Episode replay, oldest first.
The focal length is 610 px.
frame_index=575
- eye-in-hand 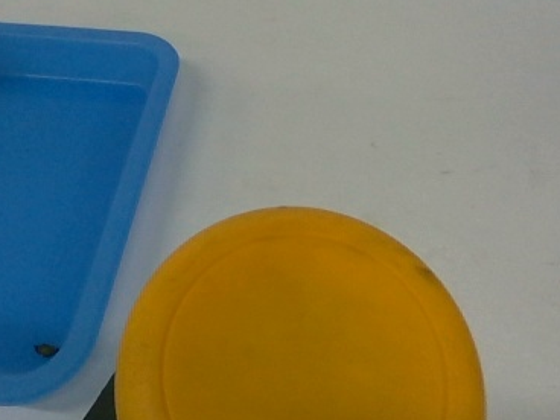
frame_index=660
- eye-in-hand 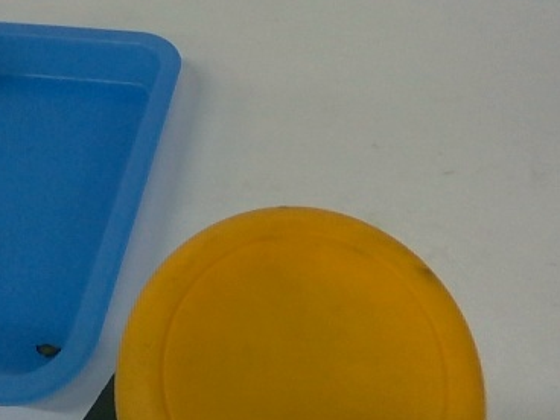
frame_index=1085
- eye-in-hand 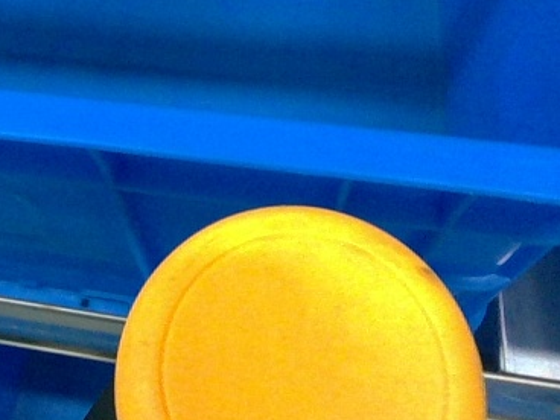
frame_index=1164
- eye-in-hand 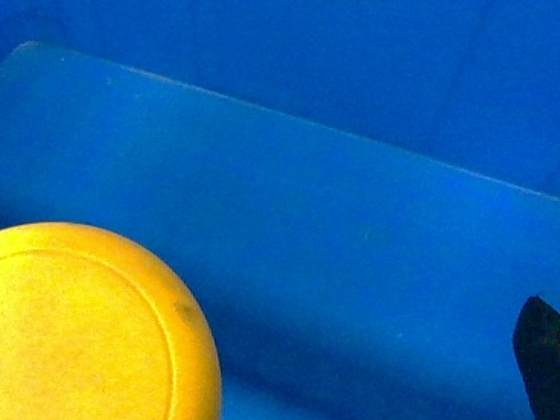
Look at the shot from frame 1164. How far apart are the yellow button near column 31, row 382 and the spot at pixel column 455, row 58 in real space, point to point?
25.6 cm
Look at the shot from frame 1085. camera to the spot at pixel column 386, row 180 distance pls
14.3 cm
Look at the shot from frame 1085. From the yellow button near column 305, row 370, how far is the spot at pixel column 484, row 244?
12.4 cm
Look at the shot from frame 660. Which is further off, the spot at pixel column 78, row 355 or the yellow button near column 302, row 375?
the spot at pixel column 78, row 355
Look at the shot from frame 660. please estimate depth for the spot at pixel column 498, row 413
30.0 cm
